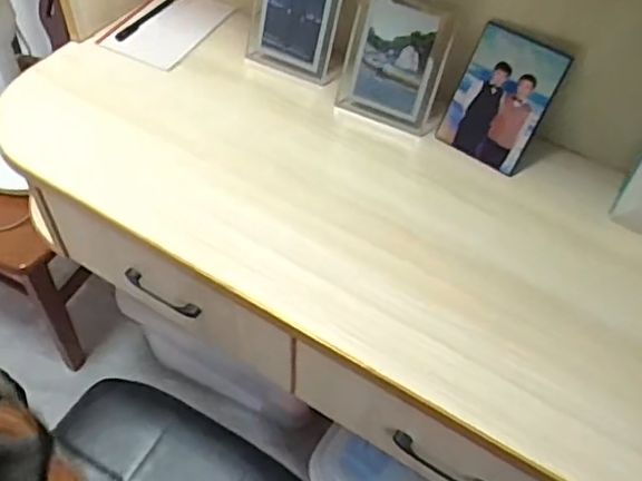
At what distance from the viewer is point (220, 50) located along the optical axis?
1086mm

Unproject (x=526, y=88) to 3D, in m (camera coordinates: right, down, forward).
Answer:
(0.284, -0.210, 0.894)

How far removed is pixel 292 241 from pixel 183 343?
2.419 feet

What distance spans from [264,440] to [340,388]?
2.443 ft

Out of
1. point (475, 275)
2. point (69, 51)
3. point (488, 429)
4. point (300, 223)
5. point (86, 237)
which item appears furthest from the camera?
point (69, 51)

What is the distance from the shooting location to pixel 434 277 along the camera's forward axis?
80.0 centimetres

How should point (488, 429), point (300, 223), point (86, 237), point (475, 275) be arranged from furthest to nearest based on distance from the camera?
point (86, 237) > point (300, 223) > point (475, 275) > point (488, 429)

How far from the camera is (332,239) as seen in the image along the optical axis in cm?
85.4

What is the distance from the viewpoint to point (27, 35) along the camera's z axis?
140.7cm

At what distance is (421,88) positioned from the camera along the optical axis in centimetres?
94.3

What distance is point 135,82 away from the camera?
104.5 cm

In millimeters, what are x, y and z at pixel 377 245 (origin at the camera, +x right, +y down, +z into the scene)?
(74, 7, 849)

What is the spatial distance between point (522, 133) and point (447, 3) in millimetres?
209

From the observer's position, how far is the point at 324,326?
776 mm

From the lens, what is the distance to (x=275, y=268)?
824mm

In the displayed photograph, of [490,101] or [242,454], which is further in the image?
[242,454]

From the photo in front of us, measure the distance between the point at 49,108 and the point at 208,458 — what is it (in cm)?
59.0

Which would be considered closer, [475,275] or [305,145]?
[475,275]

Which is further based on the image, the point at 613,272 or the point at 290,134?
the point at 290,134

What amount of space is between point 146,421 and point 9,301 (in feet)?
2.670

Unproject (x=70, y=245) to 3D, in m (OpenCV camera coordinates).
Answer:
(-0.398, 0.008, 1.032)

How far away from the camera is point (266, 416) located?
1455 millimetres

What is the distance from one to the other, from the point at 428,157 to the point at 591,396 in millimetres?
406
